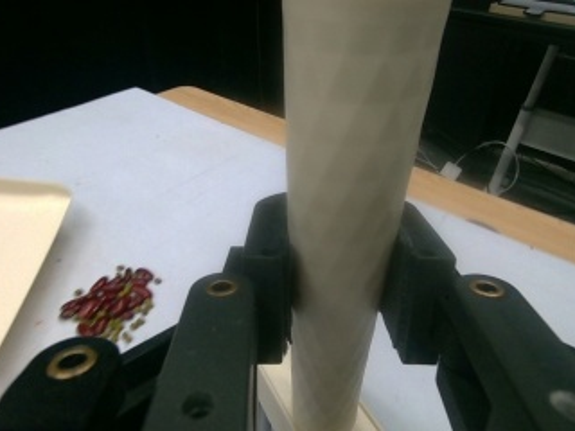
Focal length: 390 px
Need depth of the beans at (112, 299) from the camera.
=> Around 29 cm.
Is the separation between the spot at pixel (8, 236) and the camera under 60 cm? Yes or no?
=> Yes
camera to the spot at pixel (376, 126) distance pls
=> Looks like 6 cm.
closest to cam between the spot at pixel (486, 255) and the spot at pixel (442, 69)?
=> Going with the spot at pixel (486, 255).
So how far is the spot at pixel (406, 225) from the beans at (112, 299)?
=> About 26 cm, straight-line.
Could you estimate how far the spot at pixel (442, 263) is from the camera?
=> Around 7 cm.
